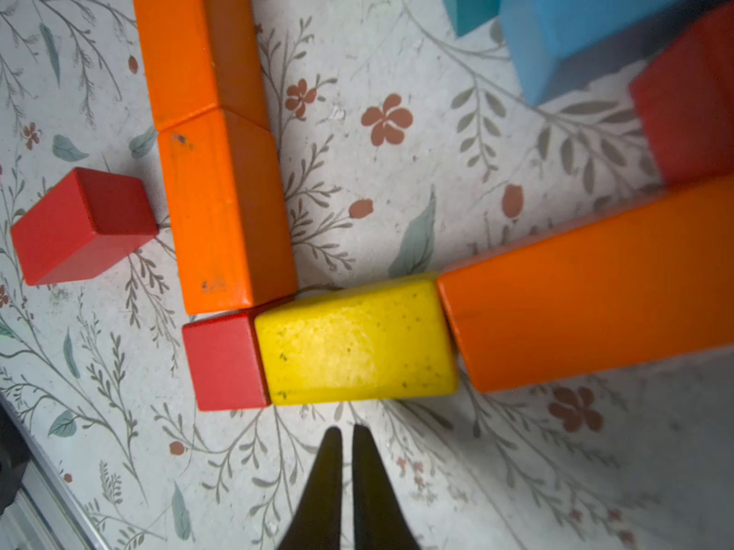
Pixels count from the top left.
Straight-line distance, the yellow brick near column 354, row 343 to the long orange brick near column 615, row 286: 6.1 centimetres.
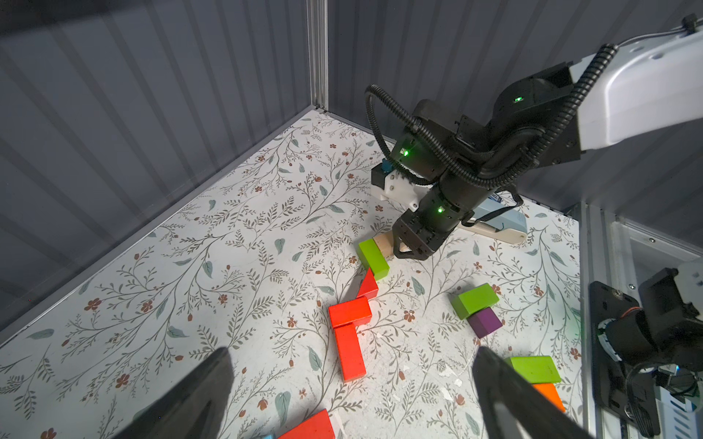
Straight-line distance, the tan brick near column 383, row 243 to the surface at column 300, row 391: 23.7 centimetres.
